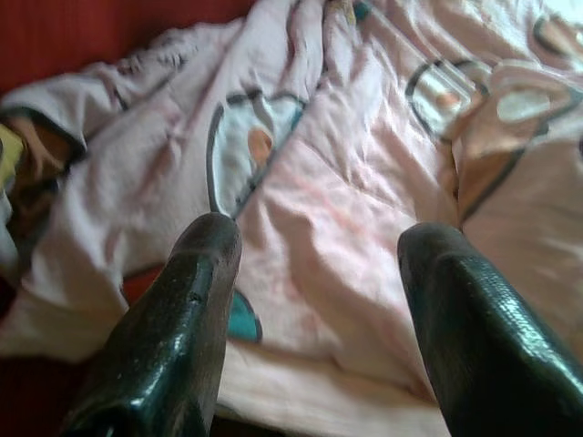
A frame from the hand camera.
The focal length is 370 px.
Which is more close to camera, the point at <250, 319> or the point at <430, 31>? point at <250, 319>
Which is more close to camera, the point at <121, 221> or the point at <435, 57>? point at <121, 221>
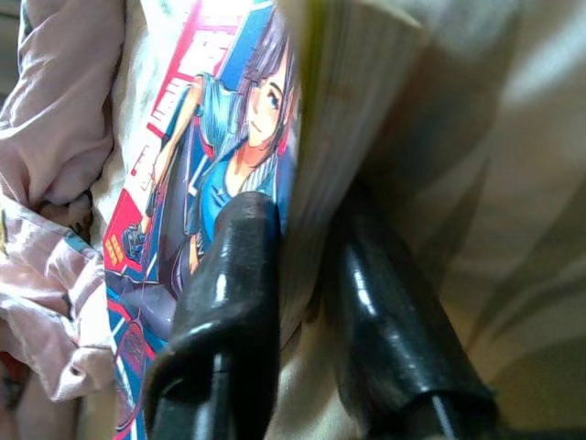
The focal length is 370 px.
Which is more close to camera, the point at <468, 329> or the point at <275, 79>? point at <468, 329>
